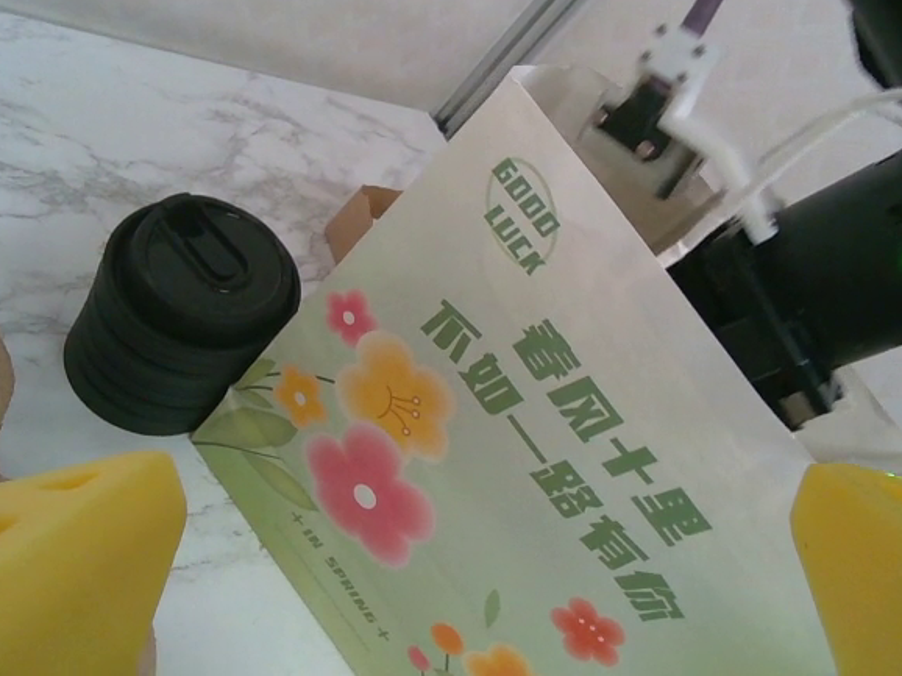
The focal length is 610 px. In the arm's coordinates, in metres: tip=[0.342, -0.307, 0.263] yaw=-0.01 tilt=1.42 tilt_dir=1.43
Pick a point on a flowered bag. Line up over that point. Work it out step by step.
Flowered bag: pixel (497, 453)
Spot straight below the gripper: below the image
Error right in the image ≈ 0.070 m
Error up in the image ≈ 0.082 m
Image right, in the arm's axes = (cos(yaw), sin(yaw)) = (cos(-0.01), sin(-0.01)) = (1.000, -0.010)
Image up, in the arm's axes = (-sin(yaw), cos(yaw)) = (0.010, 1.000)
Move = error right × image right + error up × image up = 0.070 × (1.000, -0.010) + 0.082 × (0.010, 1.000) = (0.071, 0.081) m
Target = tip + move = (0.342, -0.307) + (0.071, 0.081) = (0.413, -0.226) m
Length of the move = √(0.071² + 0.081²) = 0.108 m
Lined up to begin with (within 0.02 m)? 0.108 ≥ 0.02, so no
